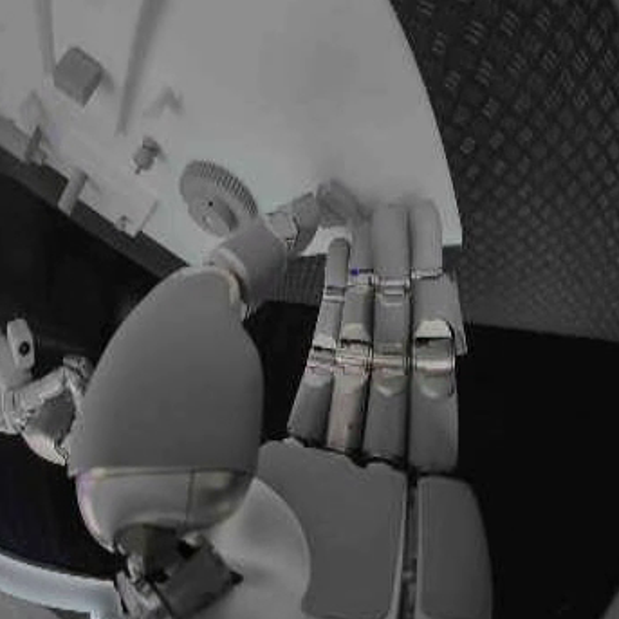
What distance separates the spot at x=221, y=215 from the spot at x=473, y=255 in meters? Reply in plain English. 0.16 m or so.
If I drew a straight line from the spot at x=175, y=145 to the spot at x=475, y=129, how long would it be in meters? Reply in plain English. About 0.16 m.
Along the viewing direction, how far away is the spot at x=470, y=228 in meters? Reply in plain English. That's 0.11 m.
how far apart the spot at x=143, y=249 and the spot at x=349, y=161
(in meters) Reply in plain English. Looks like 0.47 m.
